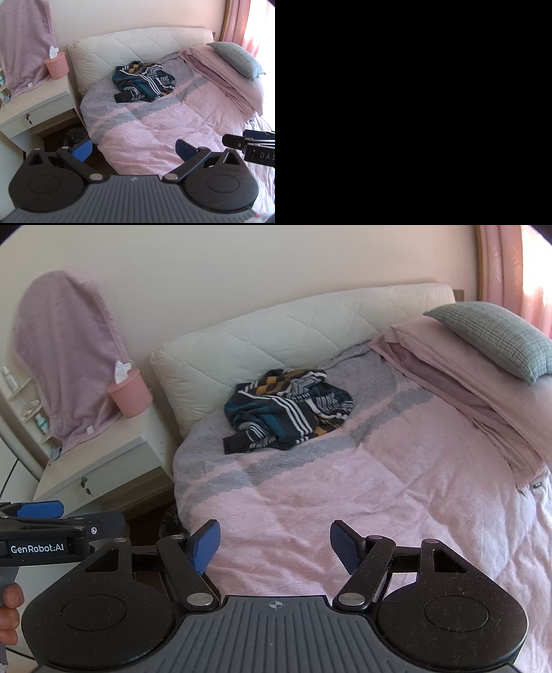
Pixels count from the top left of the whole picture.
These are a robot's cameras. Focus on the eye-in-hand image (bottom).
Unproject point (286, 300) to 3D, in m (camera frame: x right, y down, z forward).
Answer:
(0.026, -0.568, 0.777)

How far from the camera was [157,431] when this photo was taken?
2.649ft

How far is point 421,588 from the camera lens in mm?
57

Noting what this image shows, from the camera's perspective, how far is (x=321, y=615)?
5.2 cm

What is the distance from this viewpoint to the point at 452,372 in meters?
0.624

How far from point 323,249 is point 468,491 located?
34.85 inches

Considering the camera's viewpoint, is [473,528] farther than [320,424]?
No

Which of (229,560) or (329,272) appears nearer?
(229,560)

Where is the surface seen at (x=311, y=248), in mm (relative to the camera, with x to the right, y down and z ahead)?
(116, -744, 663)

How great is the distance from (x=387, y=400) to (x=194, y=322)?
0.689m

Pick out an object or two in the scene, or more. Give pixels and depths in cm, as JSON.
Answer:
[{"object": "bedspread", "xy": [345, 484], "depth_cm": 52.9}]

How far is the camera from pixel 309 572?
1.343 ft

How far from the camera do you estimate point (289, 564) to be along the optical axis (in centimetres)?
42.6

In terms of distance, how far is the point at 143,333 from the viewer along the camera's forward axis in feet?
2.429

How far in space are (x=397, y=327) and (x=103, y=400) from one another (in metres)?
1.094

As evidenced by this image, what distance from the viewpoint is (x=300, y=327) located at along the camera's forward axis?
0.736m

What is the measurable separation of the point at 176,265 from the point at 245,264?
0.781 feet

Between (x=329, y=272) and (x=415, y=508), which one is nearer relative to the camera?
(x=415, y=508)
